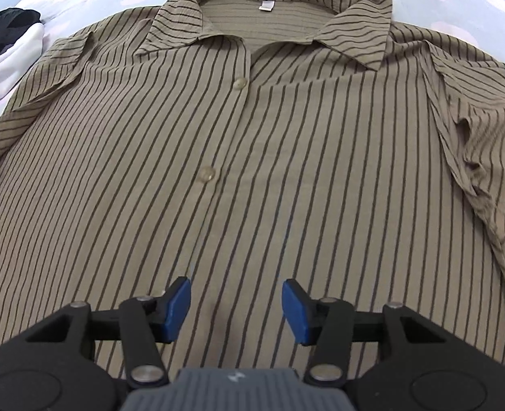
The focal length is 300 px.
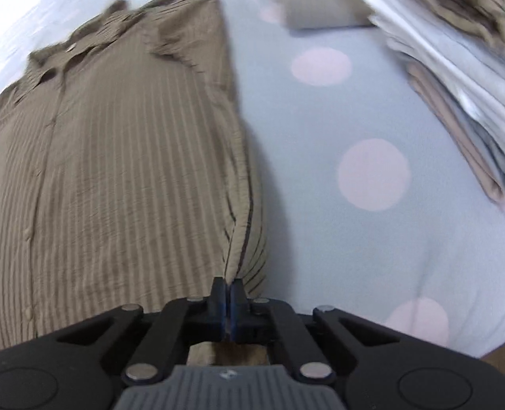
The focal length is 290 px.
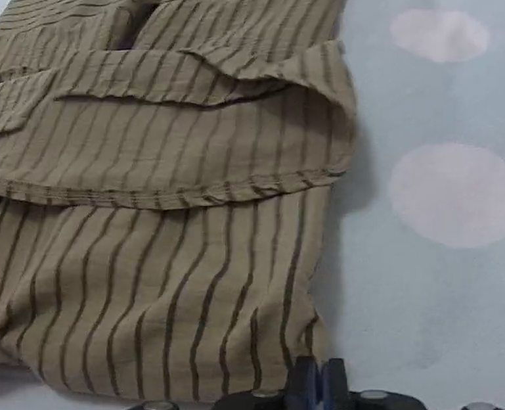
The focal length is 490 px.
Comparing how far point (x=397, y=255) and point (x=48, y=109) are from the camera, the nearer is point (x=397, y=255).
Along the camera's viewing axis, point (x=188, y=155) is 23 centimeters out.
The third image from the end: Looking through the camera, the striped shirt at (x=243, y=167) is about 24 centimeters away.
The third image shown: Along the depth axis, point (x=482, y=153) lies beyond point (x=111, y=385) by 5 centimeters.
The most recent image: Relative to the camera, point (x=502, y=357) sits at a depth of 17 centimeters.
